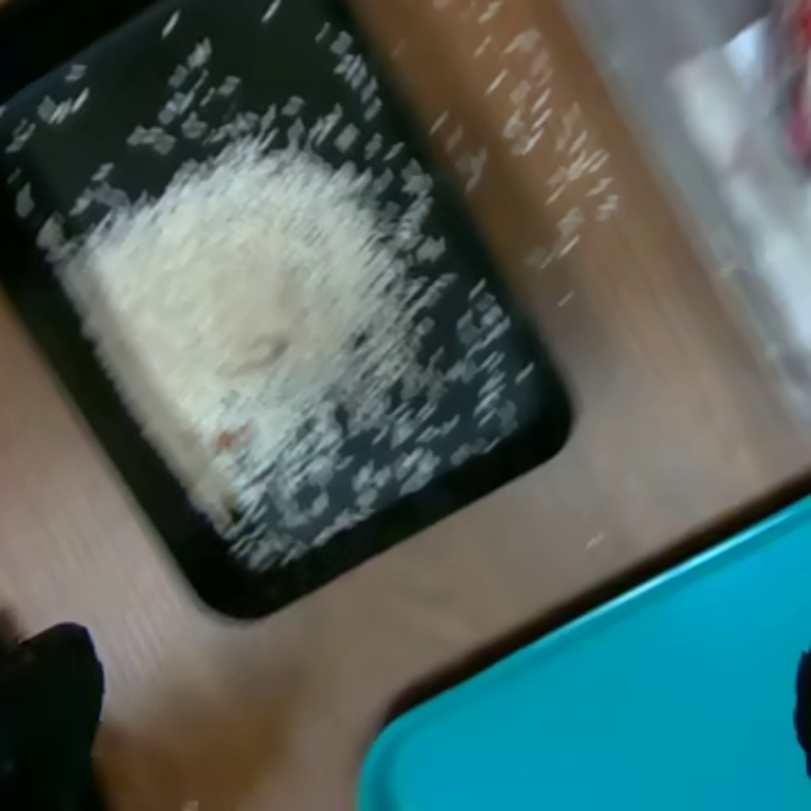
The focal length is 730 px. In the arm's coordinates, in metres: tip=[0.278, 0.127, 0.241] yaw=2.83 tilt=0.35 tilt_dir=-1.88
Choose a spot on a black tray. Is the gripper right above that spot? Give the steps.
Black tray: at (3, 66)
Spot straight below the gripper: (452, 426)
Gap right in the image ≈ -0.199 m
Gap up in the image ≈ 0.158 m
Image right, in the arm's axes = (cos(yaw), sin(yaw)) = (cos(2.83), sin(2.83)) = (-0.952, 0.307)
Image up, in the arm's axes = (-sin(yaw), cos(yaw)) = (-0.307, -0.952)
Move = gap right * image right + gap up * image up = -0.199 * (-0.952, 0.307) + 0.158 * (-0.307, -0.952) = (0.141, -0.212) m
Target = tip + move = (0.278, 0.127) + (0.141, -0.212) = (0.419, -0.085) m
Length of the move = sqrt(0.141^2 + (-0.212)^2) = 0.255 m
Lined up (within 0.02 m)? 0.255 >= 0.02, so no
